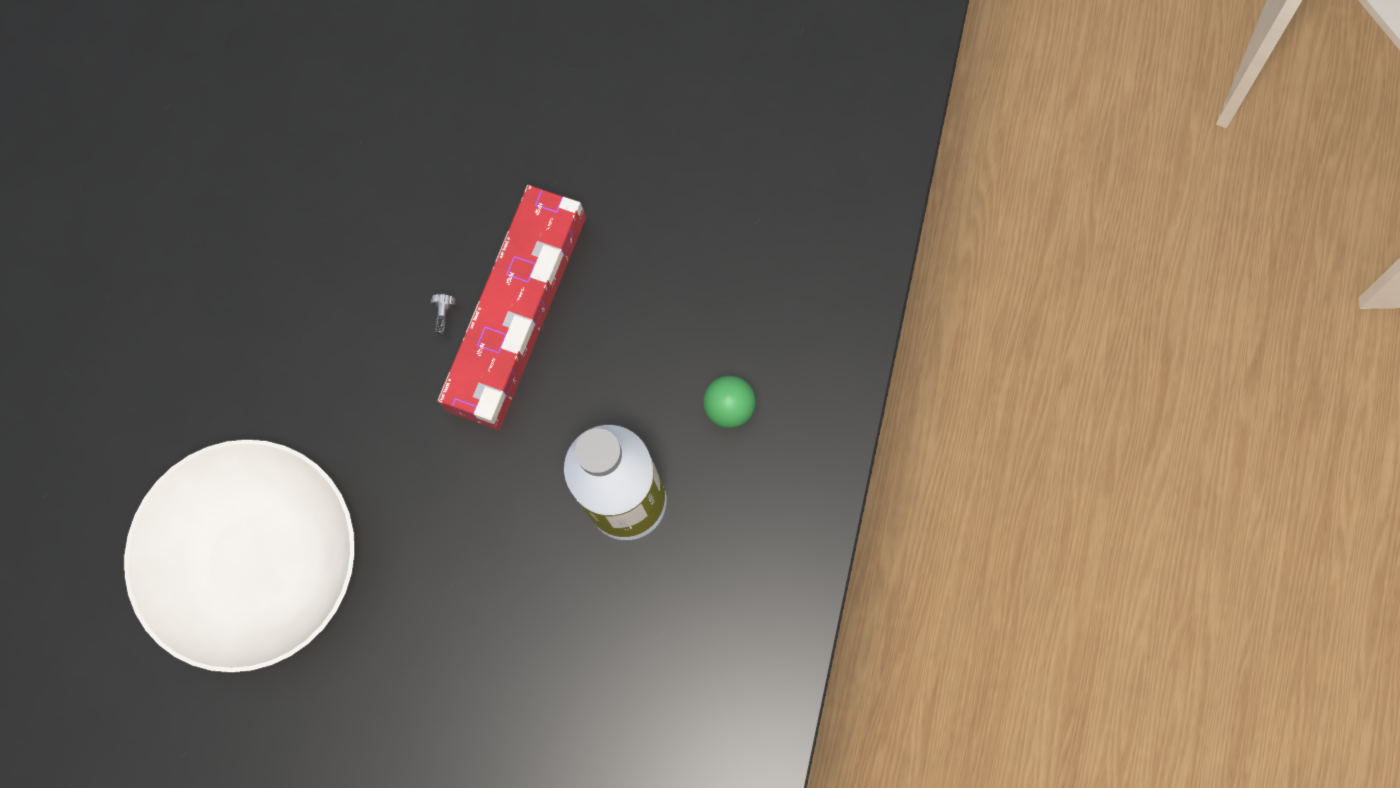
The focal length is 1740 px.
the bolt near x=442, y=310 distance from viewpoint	1.36 m
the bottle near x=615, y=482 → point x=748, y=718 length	0.23 m
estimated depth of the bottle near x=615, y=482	1.18 m
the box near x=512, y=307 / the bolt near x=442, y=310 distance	0.06 m
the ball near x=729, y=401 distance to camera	1.31 m
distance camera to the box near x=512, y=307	1.34 m
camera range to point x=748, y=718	1.29 m
